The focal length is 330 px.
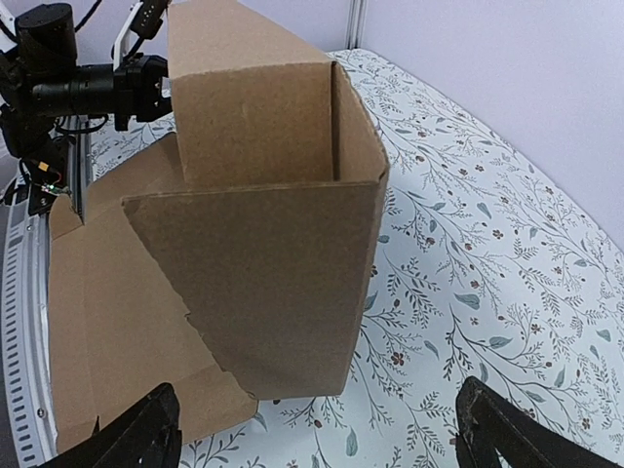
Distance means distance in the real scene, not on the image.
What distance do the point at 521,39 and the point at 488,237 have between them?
0.376m

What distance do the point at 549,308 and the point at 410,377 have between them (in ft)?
0.706

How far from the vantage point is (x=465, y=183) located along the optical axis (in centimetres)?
47.3

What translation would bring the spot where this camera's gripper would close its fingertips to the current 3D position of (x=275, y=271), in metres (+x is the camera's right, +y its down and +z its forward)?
(-0.013, -0.041, 0.008)

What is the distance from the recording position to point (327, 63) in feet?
0.355

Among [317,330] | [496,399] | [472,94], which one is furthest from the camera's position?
[472,94]

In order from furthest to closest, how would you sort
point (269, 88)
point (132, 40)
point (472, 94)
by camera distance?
point (472, 94) > point (132, 40) > point (269, 88)

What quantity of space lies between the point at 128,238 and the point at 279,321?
12.27 inches

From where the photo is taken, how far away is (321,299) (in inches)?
4.51

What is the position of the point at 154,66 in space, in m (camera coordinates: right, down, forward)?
(-0.158, -0.165, 0.277)

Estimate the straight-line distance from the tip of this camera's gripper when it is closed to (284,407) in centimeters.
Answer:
20.6

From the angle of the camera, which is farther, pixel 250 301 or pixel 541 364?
pixel 541 364

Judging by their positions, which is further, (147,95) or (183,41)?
(147,95)

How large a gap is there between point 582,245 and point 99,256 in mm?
689

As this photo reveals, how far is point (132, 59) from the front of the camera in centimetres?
27.6

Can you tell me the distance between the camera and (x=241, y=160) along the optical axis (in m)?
0.122

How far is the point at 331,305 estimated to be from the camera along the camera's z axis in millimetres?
118

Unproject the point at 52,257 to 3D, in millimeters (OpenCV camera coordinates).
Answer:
(-337, 33, 336)

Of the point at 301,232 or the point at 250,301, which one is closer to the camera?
the point at 301,232

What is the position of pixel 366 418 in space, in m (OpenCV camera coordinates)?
(0.047, 0.168, 0.265)

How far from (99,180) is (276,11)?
56.8 centimetres

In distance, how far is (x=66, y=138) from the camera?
0.484 m

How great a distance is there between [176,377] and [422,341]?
240 mm

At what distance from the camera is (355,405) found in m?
0.273

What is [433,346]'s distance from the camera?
0.311 meters

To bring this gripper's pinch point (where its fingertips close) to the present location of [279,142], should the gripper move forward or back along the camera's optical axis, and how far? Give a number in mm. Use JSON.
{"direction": "forward", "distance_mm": 29}

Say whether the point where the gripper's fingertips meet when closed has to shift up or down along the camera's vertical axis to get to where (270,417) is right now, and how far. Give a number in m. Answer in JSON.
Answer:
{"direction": "down", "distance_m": 0.112}
